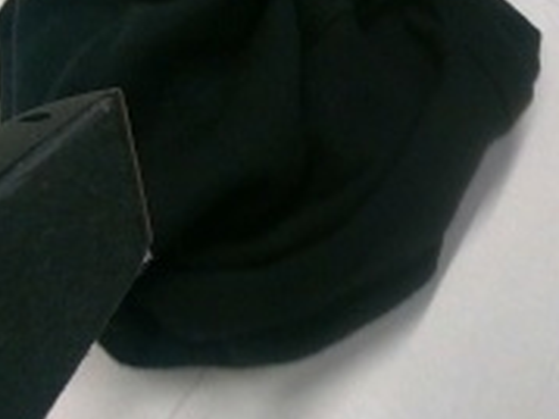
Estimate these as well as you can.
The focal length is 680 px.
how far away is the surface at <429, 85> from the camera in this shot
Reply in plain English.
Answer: The camera is 19.6 cm from the surface at <429, 85>.
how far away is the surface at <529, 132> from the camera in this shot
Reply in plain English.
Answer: The camera is 24.4 cm from the surface at <529, 132>.
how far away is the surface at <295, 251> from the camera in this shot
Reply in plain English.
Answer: The camera is 17.4 cm from the surface at <295, 251>.
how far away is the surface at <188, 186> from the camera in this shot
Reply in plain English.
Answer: The camera is 16.5 cm from the surface at <188, 186>.
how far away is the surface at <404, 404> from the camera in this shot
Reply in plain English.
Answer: The camera is 20.3 cm from the surface at <404, 404>.
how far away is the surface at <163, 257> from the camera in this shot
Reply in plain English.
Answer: The camera is 17.5 cm from the surface at <163, 257>.
